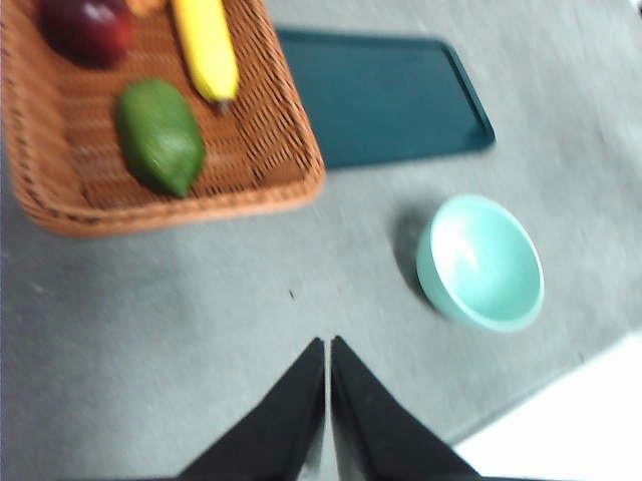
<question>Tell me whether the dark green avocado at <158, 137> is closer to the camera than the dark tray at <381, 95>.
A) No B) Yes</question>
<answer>B</answer>
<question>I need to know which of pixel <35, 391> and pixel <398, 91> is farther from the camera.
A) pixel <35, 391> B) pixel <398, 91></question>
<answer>B</answer>
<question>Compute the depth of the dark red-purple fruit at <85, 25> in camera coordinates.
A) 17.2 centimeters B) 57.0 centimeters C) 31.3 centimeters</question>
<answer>C</answer>
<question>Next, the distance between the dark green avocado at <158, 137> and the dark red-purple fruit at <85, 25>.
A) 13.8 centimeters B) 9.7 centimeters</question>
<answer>B</answer>
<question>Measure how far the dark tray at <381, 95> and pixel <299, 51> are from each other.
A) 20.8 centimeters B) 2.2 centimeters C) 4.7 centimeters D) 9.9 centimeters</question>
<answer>D</answer>
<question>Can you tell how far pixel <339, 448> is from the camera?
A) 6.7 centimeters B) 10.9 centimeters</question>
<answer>B</answer>
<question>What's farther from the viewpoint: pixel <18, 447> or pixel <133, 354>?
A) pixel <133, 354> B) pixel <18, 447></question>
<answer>A</answer>
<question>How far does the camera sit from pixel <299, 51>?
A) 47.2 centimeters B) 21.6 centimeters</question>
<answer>A</answer>
